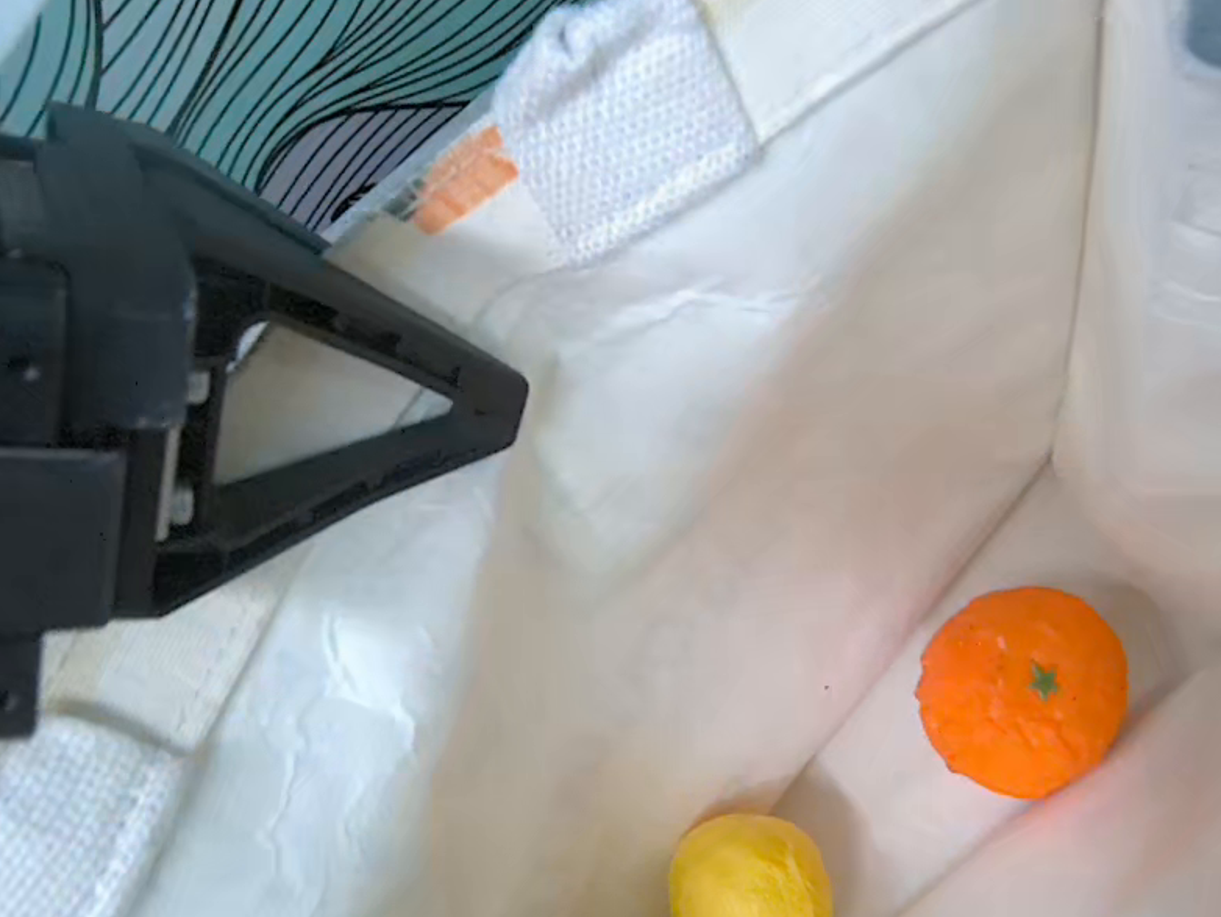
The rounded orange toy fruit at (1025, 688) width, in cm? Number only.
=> 6.8
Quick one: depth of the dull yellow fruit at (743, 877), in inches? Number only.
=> 13.4
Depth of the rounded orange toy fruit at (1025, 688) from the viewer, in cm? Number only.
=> 34.3
